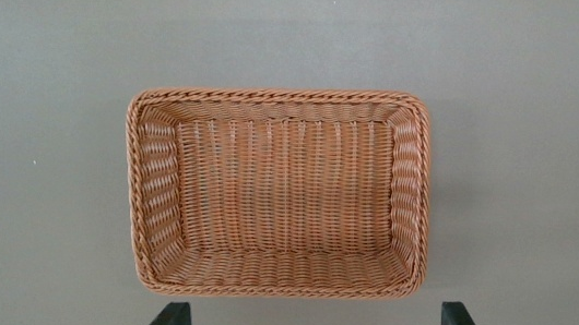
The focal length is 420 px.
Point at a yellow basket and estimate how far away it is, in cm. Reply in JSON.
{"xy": [269, 191], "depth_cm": 53.7}
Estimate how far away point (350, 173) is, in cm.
53.4
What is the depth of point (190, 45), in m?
0.521
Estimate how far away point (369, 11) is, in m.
0.517
